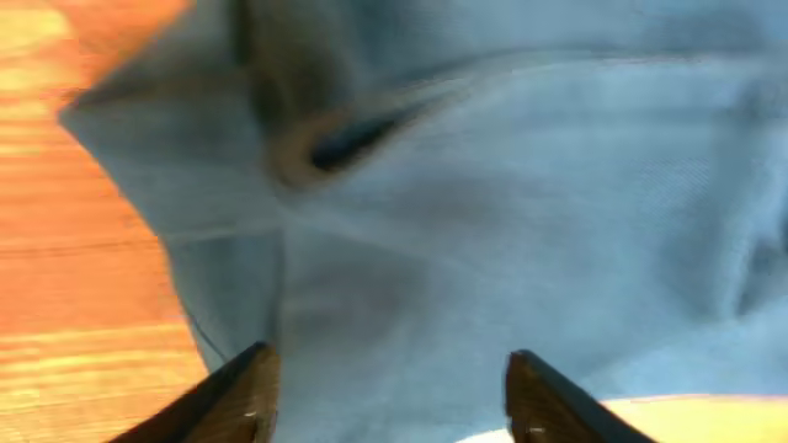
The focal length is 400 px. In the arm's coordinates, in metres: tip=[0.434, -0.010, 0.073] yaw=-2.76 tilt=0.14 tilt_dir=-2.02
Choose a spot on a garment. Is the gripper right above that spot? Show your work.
Garment: at (546, 214)
Going straight down, the gripper lands at: (373, 236)
Offset right in the picture ≈ 0.075 m
Offset up in the picture ≈ 0.009 m
Picture right, in the arm's axes = (cos(yaw), sin(yaw)) = (cos(-2.76), sin(-2.76)) = (-0.928, -0.372)
Picture up, in the arm's axes = (-sin(yaw), cos(yaw)) = (0.372, -0.928)
Move = offset right × picture right + offset up × picture up = 0.075 × (-0.928, -0.372) + 0.009 × (0.372, -0.928) = (-0.066, -0.036) m
Target = tip + move = (0.434, -0.010) + (-0.066, -0.036) = (0.368, -0.046) m
Length of the move = √((-0.066)² + (-0.036)²) = 0.075 m
Lined up (within 0.02 m)? 0.075 ≥ 0.02, so no
